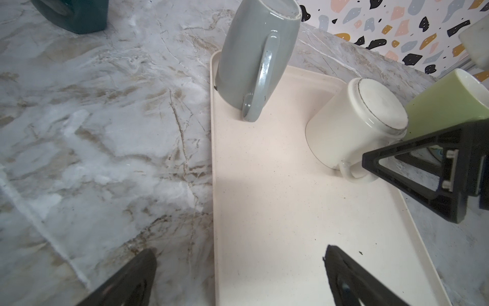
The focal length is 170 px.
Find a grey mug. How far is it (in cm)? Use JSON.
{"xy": [263, 29], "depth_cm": 15.5}
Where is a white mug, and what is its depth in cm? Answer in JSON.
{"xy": [360, 121], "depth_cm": 18.1}
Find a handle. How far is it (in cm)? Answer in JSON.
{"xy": [255, 99], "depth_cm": 17.6}
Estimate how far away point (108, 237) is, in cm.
13.5
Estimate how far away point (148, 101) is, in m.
0.193
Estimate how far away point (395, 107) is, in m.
0.198
